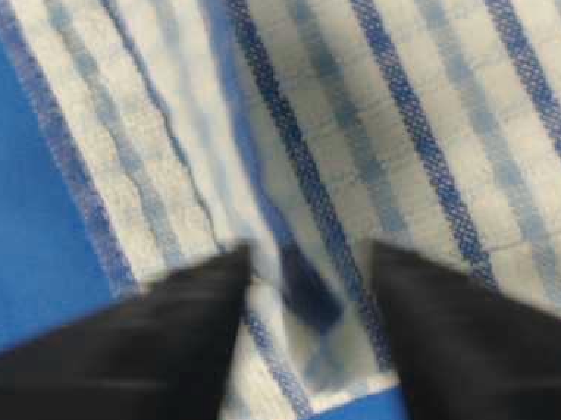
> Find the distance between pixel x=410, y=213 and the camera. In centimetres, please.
21.9 centimetres
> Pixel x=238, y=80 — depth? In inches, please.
8.9 inches
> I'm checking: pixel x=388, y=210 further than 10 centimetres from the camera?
yes
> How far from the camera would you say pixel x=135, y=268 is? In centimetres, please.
23.8 centimetres
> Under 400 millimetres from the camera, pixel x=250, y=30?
yes
